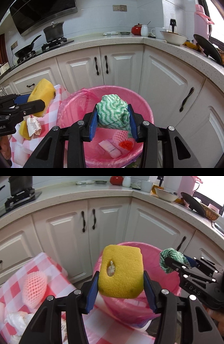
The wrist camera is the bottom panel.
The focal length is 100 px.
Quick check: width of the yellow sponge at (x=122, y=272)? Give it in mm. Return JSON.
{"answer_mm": 52}
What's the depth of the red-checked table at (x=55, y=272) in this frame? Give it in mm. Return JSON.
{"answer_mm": 272}
